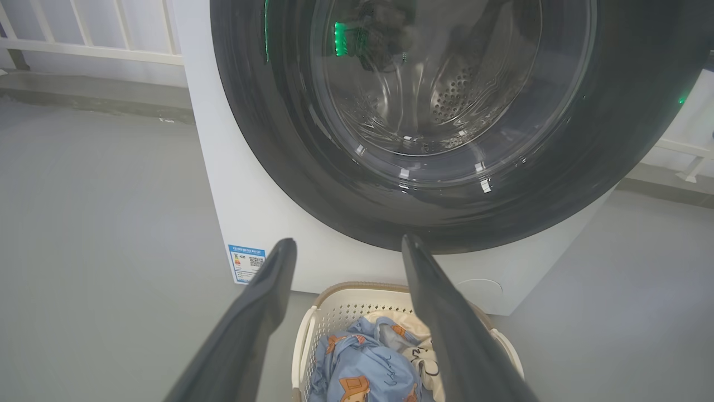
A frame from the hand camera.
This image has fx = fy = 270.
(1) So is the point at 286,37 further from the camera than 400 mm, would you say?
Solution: No.
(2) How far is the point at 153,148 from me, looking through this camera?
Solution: 963 mm.
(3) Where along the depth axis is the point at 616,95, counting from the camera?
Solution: 269 mm.
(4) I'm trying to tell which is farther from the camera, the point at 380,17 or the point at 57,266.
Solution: The point at 57,266.
